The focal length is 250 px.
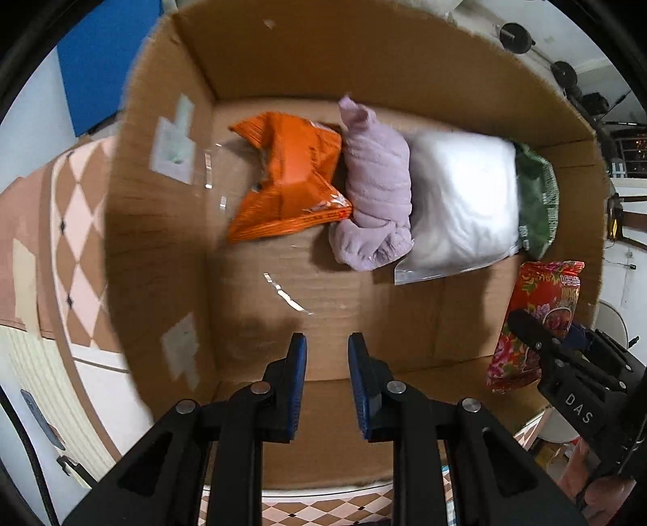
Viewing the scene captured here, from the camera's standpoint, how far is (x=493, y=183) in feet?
0.529

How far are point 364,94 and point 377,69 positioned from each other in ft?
0.106

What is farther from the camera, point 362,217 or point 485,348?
point 485,348

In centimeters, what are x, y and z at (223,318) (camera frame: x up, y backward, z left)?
(-3.8, -19.9, 8.7)

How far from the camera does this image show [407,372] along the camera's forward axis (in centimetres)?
23.7

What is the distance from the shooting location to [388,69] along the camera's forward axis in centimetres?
14.0

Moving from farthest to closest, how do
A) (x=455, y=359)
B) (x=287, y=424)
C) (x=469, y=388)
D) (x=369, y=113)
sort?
(x=455, y=359) → (x=469, y=388) → (x=369, y=113) → (x=287, y=424)

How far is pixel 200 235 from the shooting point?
6.93 inches

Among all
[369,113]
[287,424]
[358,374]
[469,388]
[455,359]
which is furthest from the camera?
[455,359]

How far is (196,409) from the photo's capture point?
0.064m

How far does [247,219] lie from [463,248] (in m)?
0.161

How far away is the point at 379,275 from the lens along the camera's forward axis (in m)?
0.215

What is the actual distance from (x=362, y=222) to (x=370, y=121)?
0.075 metres

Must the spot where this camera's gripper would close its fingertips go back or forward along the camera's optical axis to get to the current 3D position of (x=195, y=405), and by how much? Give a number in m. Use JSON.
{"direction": "back", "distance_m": 0.065}

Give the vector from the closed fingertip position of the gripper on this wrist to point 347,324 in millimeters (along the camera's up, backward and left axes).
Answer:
(-10, -88, -20)

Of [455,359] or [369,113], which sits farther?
[455,359]

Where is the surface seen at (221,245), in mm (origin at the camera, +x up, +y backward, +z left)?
(23, -189, 84)

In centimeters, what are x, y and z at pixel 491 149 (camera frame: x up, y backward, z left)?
(10.9, -16.1, -14.4)

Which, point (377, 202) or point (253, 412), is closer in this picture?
point (253, 412)

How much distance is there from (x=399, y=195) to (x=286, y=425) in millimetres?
157

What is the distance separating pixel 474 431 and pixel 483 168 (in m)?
0.192

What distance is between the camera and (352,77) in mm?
152

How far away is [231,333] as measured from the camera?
20.2 centimetres

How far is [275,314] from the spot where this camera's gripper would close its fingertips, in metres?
0.086

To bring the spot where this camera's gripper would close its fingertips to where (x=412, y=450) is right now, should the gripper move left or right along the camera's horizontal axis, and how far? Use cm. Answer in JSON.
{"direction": "right", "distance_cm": 2.2}

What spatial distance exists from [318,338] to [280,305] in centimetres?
4.6

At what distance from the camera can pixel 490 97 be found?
141 mm
